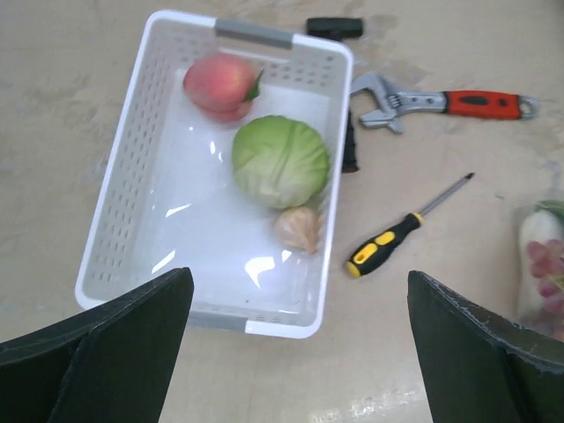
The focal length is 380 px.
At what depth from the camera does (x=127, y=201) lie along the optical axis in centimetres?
39.1

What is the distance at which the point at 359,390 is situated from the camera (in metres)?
0.40

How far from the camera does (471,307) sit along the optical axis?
0.324ft

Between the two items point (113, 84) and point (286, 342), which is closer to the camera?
point (286, 342)

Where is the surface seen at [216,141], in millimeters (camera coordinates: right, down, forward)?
(-75, -81, 450)

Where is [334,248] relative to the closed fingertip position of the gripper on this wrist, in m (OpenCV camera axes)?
(0.054, 0.018, 0.283)

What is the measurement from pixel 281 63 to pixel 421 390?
1.293 ft

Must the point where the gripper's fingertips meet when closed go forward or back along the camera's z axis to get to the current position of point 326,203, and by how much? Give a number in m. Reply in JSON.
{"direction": "forward", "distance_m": 0.226}

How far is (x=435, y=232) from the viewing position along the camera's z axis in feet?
1.44

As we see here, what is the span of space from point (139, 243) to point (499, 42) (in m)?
0.53

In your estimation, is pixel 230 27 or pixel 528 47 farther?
pixel 528 47

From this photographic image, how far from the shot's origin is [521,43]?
50.0 centimetres

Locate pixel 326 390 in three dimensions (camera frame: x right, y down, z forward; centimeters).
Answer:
(4.8, 19.0, 39.8)

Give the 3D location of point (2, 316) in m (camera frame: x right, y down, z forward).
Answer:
(-0.280, 0.106, 0.406)

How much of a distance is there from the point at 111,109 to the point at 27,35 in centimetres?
13.6

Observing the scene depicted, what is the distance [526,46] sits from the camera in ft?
1.64

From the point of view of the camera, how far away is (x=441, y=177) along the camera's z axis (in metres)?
0.45

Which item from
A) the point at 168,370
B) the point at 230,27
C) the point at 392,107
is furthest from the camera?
the point at 392,107

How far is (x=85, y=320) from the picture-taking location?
96 millimetres

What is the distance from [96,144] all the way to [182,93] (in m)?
0.11

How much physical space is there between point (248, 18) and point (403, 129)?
0.24 meters

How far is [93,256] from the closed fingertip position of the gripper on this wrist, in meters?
0.26

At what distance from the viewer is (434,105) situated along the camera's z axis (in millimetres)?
463

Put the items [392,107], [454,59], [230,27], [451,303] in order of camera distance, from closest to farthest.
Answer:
1. [451,303]
2. [230,27]
3. [392,107]
4. [454,59]

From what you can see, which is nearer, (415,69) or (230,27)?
(230,27)

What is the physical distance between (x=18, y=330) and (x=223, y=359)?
0.21m

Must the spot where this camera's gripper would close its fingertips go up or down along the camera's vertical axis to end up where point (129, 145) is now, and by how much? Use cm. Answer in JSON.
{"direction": "up", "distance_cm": 8.8}
